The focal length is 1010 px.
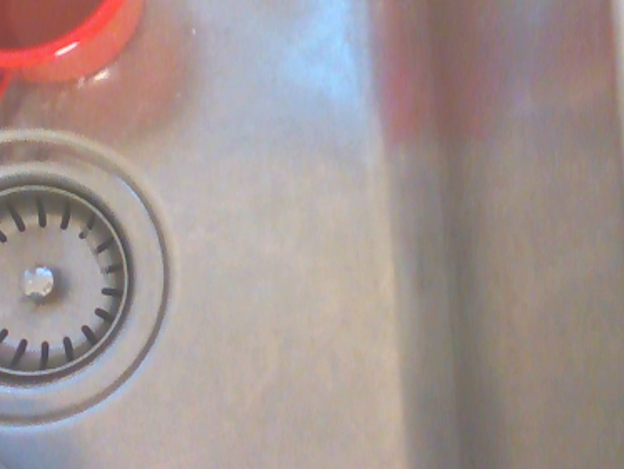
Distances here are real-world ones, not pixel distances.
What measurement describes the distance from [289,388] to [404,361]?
45 millimetres

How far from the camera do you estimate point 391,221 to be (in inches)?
15.50

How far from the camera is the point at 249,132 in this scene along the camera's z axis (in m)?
0.391

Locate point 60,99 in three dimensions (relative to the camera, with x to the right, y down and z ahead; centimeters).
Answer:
(-9.7, -5.2, 38.9)

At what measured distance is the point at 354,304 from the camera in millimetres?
389

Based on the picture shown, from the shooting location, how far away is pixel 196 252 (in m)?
0.388

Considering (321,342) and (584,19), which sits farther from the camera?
(321,342)

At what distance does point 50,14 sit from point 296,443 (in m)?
0.185

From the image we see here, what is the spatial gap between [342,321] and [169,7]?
0.455ft

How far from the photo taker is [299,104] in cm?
39.3

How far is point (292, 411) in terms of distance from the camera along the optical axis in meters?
0.385

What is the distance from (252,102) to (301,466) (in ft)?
0.462

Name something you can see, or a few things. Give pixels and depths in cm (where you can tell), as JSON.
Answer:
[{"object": "basin floor", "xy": [294, 349], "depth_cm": 38.7}, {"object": "round drain", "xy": [35, 276]}]

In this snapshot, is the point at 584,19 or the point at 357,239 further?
the point at 357,239

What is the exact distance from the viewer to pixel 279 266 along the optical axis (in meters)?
0.389

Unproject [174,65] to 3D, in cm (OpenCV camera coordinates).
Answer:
(-5.3, -6.5, 39.1)

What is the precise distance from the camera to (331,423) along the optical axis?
0.386 metres
